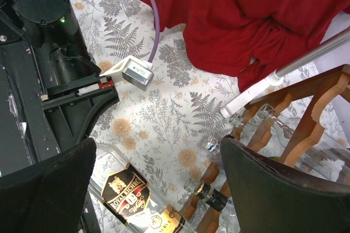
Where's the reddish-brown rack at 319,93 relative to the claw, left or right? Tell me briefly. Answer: Right, judging by the image.
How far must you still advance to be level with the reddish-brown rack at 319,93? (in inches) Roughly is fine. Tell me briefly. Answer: The reddish-brown rack at 319,93: 6 inches.
